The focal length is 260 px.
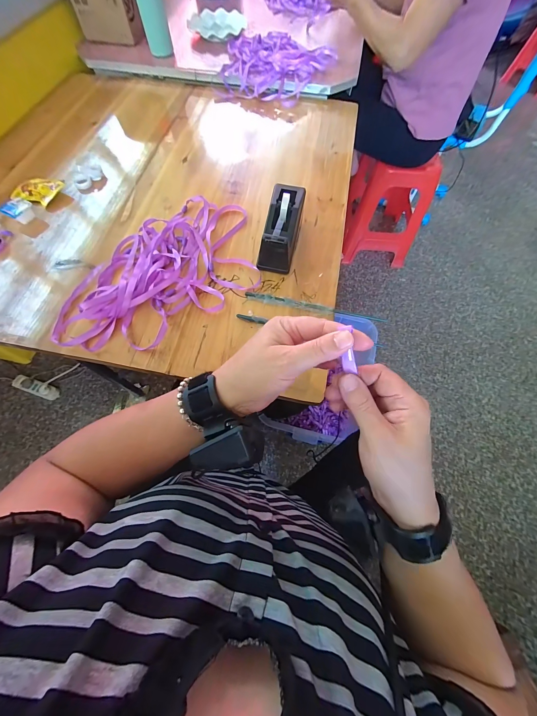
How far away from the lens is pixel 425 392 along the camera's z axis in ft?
3.775

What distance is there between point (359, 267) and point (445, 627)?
1.468 meters

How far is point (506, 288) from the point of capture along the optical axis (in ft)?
4.599

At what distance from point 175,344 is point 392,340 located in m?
1.114

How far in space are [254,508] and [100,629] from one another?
152 millimetres

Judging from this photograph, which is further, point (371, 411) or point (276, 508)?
point (276, 508)

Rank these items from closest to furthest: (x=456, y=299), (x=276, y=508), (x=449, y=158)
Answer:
(x=276, y=508) < (x=456, y=299) < (x=449, y=158)

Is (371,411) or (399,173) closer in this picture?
(371,411)

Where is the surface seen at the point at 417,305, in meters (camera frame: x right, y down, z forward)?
(0.754, -0.266, 1.340)

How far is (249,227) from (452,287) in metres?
1.333

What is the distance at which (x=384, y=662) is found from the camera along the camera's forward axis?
0.184 meters

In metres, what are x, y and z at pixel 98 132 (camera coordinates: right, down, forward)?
(-0.425, -0.564, 0.659)

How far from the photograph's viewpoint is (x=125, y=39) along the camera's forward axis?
789 mm

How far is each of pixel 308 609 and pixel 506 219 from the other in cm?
233.8

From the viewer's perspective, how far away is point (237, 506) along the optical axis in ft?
0.881

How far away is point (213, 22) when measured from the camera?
34.51 inches

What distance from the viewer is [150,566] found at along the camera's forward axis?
180mm

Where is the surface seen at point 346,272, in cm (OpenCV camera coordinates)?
(42.4, -46.5, 143.3)

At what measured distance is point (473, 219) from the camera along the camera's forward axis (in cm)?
162.7

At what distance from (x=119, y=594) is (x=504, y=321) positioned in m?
1.736

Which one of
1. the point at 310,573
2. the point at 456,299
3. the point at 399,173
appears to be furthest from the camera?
the point at 456,299

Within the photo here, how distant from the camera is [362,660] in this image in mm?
178

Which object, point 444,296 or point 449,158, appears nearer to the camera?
point 444,296
